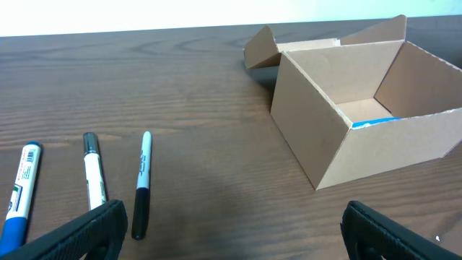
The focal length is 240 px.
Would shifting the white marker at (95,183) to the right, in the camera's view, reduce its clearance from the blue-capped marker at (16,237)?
no

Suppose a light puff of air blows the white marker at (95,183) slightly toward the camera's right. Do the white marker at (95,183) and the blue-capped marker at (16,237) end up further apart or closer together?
further apart

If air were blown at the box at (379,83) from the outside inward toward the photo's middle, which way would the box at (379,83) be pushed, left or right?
left

